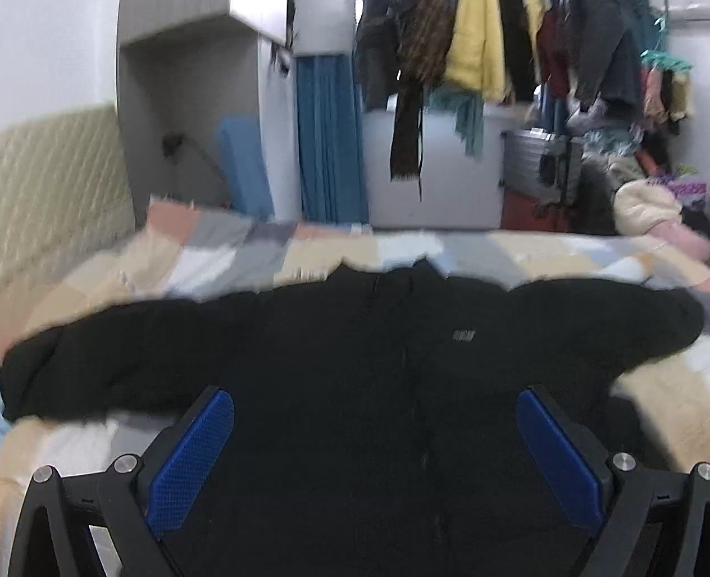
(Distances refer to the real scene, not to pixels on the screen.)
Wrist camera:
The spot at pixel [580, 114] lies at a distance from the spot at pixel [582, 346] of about 1959 millimetres.
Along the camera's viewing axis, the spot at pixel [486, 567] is 185 millimetres out.
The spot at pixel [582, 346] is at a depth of 438 millimetres.
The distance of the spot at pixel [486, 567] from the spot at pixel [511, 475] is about 98 millimetres.
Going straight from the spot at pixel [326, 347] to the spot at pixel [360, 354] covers 50 millimetres.
